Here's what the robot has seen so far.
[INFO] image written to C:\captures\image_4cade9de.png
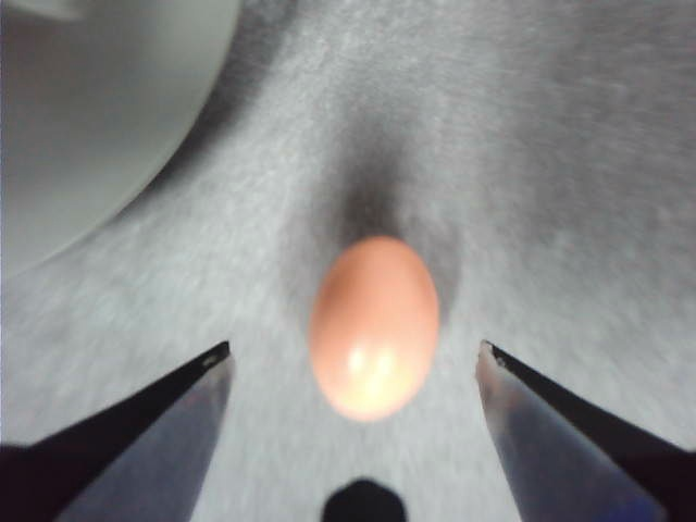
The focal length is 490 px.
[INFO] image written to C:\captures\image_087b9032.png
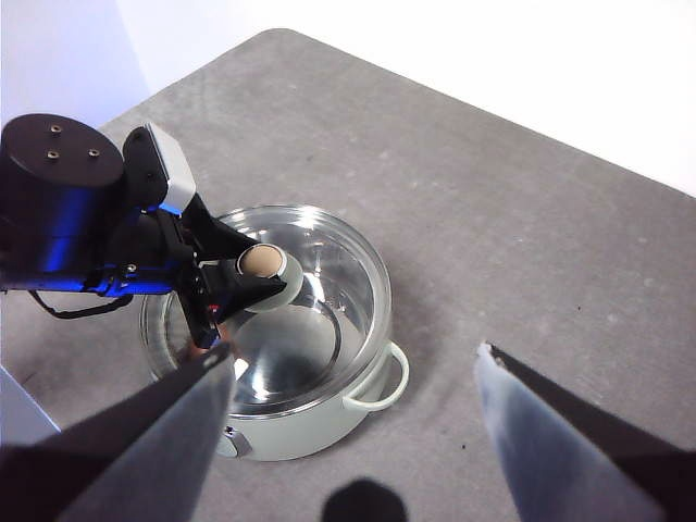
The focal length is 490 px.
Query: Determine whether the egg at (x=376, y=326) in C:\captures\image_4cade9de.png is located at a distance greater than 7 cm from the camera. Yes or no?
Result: Yes.
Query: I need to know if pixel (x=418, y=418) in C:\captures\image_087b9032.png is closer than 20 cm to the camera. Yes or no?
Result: No.
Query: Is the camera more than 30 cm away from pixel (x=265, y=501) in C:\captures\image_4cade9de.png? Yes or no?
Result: No.
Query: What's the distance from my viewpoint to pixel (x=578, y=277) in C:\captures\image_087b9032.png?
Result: 64.6 cm.
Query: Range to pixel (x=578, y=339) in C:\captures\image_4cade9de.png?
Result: 18.3 cm.
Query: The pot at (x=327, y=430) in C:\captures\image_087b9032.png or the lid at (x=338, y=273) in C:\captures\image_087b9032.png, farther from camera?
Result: The lid.
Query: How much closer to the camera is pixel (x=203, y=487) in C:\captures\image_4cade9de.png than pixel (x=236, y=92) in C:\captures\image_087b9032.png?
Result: 69.7 cm.
